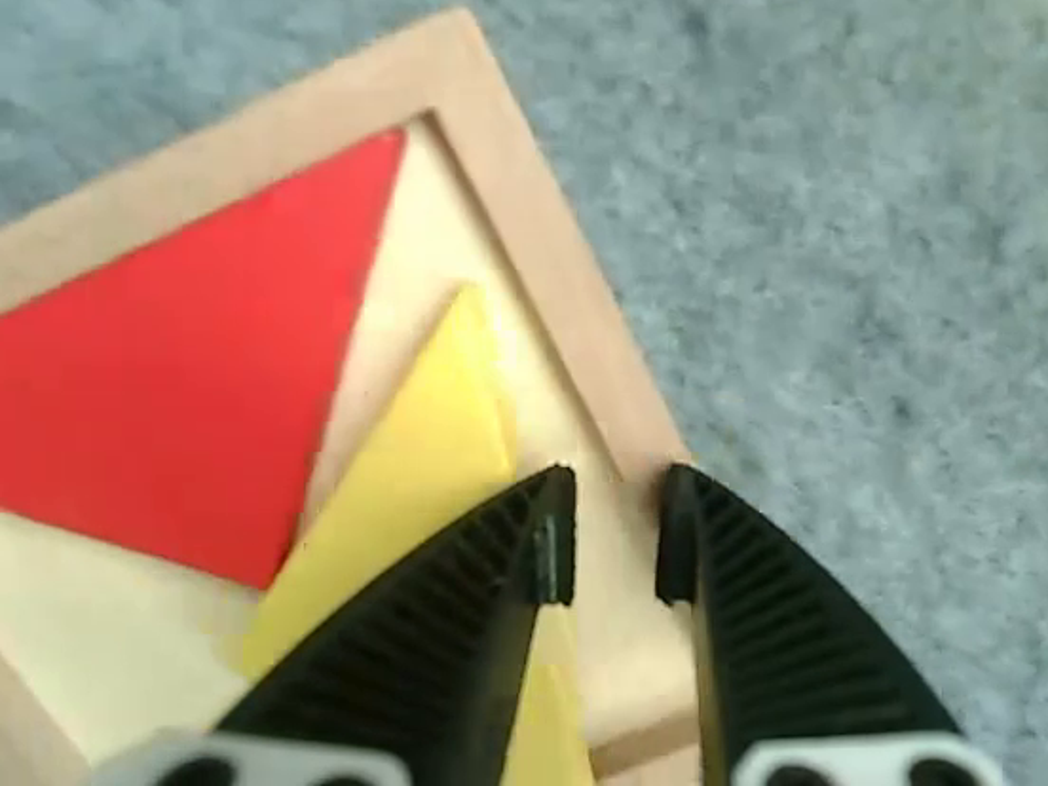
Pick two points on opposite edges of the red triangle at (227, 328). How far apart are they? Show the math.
True size ≈ 3.5 cm
Edges: (70, 282), (340, 362)
Size in pixels = sqrt((340 - 70)^2 + (362 - 282)^2) = 282 px
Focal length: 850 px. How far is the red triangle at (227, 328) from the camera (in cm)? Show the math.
Distance = focal length * true size / size in pixels = 850 * 3.5 / 282 = 10.5 cm
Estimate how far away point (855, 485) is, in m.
0.135
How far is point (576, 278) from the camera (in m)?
0.115
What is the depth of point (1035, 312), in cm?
12.8
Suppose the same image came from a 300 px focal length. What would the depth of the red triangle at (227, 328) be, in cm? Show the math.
Distance = focal length * true size / size in pixels = 300 * 3.5 / 282 = 3.7 cm
